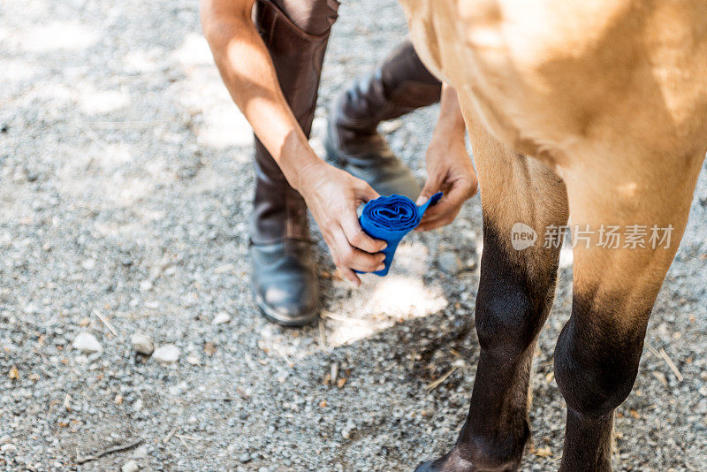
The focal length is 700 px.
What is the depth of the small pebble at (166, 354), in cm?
172.7
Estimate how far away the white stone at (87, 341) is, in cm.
172.4
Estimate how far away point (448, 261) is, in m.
1.97
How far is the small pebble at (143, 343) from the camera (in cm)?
171.9
